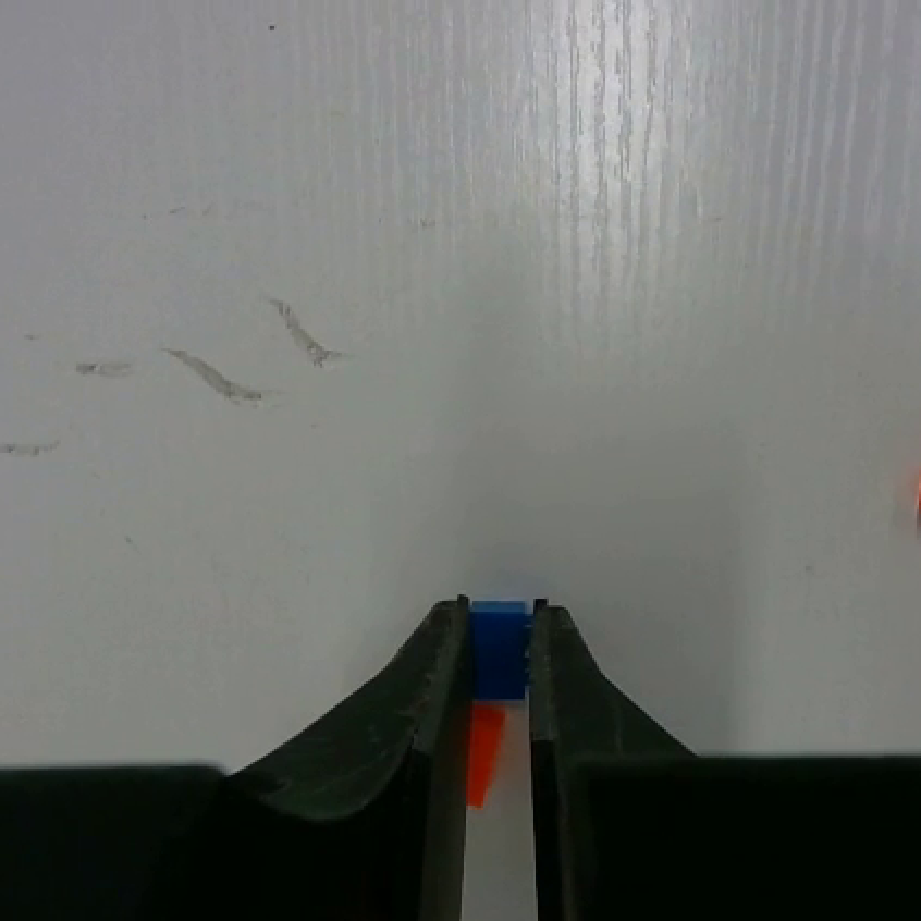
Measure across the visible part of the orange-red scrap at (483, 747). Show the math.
Physical size ~ 2.0 cm
Endpoints: (473, 808), (491, 703)
Size in the image = sqrt((491 - 473)**2 + (808 - 703)**2) = 107 px
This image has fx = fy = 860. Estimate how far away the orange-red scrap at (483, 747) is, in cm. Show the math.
Depth = focal length * physical size / size in the image = 860 * 2.0 / 107 = 16.1 cm
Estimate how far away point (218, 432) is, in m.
0.149
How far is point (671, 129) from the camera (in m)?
0.137
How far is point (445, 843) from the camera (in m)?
0.109
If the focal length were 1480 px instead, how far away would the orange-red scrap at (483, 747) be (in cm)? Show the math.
Depth = focal length * physical size / size in the image = 1480 * 2.0 / 107 = 27.7 cm
